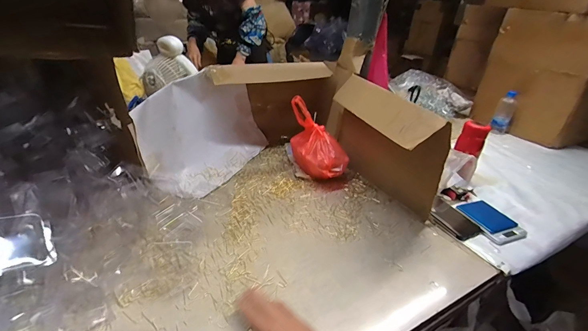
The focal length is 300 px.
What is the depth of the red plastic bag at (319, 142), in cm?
80.9
